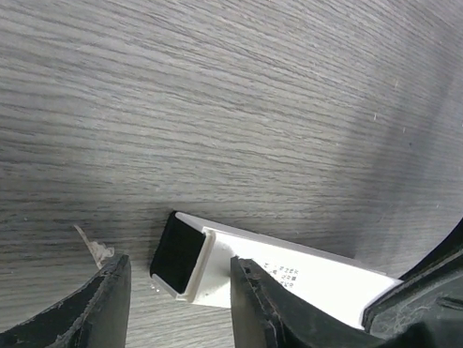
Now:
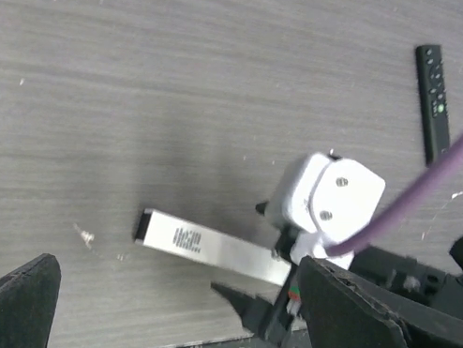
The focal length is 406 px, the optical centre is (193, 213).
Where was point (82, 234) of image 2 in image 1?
[92, 248]
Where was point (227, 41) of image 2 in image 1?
out of view
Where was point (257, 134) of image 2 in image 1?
[402, 77]
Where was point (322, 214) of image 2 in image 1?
out of view
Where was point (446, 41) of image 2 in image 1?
out of view
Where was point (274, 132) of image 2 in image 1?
[421, 78]
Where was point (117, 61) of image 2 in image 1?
out of view
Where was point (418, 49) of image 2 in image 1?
out of view
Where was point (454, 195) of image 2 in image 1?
out of view
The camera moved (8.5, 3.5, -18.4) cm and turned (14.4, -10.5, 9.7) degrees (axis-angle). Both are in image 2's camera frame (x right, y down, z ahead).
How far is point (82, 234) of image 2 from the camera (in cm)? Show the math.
Match in image 1: (92, 248)
Lens distortion: small
Corrected for the turn = (92, 248) rotated by (-14.4, 10.5, -9.7) degrees = (181, 364)
Parallax in y = 364 - 234 = 130 px
Pixels from centre = 364 - 213 = 151 px
Depth = (focal length · move down - pixels from centre · move ahead) / parallax = (406 · 3.5 - 151 · (-18.4)) / 130 = (1421 - (-2778.4)) / 130 = 4199.4 / 130 = 32.3 cm
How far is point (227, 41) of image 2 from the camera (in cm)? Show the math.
Match in image 1: out of view, so can't triangulate
Depth by eye ≈ 38.3 cm
